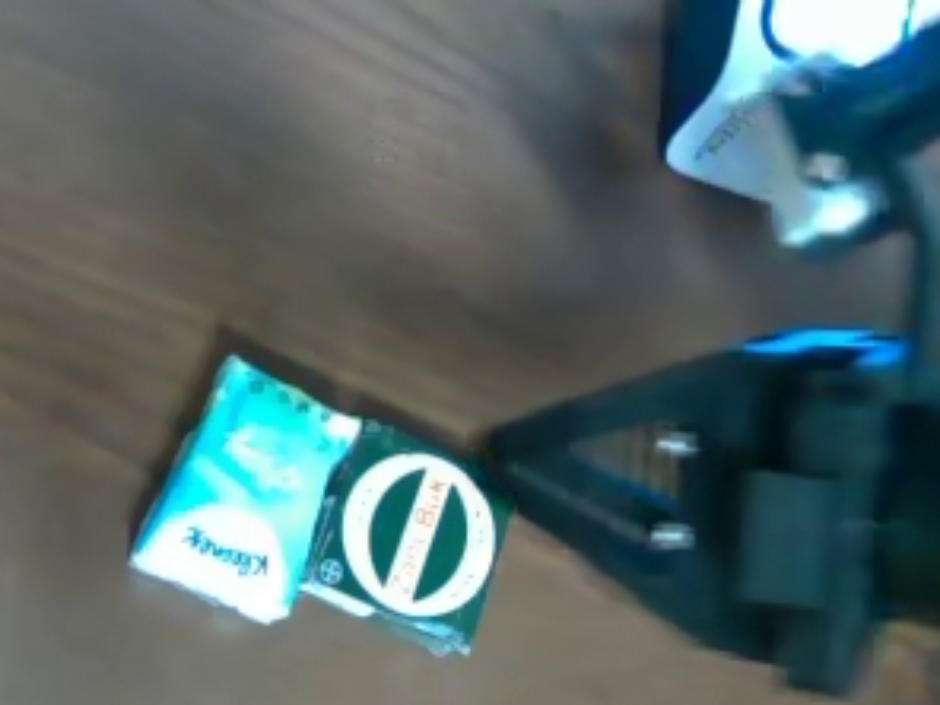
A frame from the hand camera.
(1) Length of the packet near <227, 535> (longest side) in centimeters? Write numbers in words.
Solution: seven centimetres
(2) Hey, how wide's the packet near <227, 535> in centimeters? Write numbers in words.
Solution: five centimetres
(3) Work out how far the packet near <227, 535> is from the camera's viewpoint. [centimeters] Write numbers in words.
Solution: thirty-three centimetres
